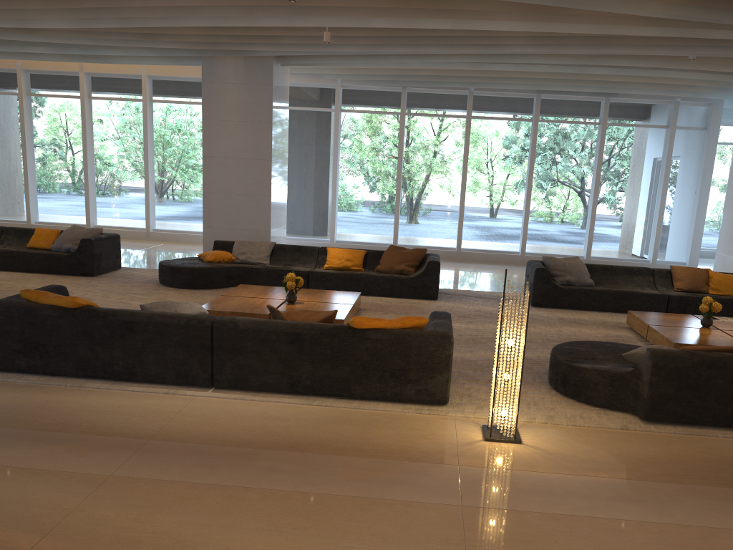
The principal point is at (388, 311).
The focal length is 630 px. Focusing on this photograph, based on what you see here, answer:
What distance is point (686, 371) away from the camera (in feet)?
15.4

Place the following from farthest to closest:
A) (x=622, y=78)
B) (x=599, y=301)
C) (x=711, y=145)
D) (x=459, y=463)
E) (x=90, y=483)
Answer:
(x=711, y=145), (x=622, y=78), (x=599, y=301), (x=459, y=463), (x=90, y=483)

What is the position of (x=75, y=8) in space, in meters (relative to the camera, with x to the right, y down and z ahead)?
(-4.24, -4.11, 8.59)

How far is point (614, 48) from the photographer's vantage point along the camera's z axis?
8439 millimetres

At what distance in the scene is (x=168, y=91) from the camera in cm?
1365

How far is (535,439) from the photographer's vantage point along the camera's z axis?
14.6 feet

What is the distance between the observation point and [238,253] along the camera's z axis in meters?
9.55

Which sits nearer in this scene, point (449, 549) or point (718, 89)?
point (449, 549)

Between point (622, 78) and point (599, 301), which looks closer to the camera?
point (599, 301)

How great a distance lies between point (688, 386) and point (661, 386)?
0.19 m

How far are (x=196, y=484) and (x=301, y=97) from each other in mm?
11366

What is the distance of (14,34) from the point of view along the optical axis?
10.1 metres

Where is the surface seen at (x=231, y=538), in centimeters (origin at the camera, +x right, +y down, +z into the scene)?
(-76, 110, 308)

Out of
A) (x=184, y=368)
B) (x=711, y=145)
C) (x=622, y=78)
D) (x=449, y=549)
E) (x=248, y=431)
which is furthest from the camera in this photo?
(x=711, y=145)

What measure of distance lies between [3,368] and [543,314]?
6.29 meters

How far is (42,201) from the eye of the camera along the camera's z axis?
14.4m

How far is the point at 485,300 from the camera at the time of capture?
9358 millimetres

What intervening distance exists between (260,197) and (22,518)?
8744 mm

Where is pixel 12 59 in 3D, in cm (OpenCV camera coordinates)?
(-725, -487, 1224)

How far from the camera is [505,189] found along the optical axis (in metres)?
13.6

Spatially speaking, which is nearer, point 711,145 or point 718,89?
point 718,89

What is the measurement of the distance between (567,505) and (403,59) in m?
8.32

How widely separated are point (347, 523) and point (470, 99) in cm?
1134
